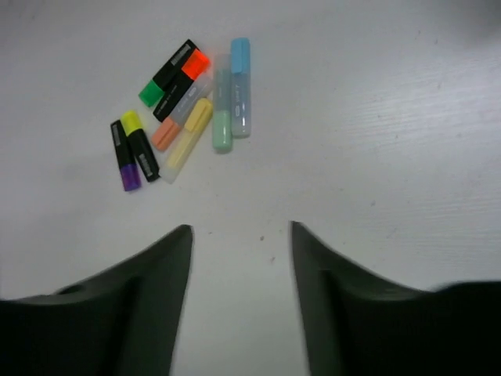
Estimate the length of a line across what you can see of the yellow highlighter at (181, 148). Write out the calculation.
Physical span: about 12.2 cm
Edge pixels: (164, 179), (209, 100)
Apparent span = sqrt((209 - 164)^2 + (179 - 100)^2) = 91 px
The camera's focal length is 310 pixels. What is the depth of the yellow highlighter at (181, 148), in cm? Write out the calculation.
Depth = focal length * physical span / apparent span = 310 * 12.2 / 91 = 41.6 cm
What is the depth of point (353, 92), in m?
0.329
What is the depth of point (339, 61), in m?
0.335
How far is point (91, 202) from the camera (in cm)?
47.5
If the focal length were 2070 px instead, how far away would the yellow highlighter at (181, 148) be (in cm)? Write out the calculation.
Depth = focal length * physical span / apparent span = 2070 * 12.2 / 91 = 277.5 cm
